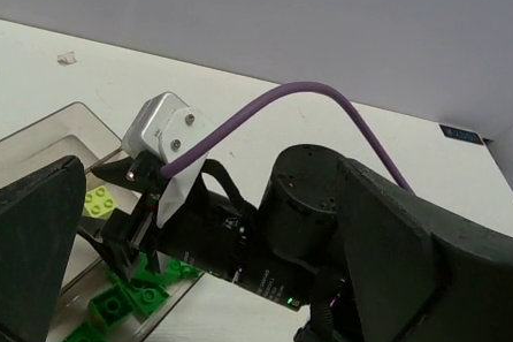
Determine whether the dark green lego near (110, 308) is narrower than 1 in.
no
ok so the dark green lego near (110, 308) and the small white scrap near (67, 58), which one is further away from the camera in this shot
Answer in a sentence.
It would be the small white scrap.
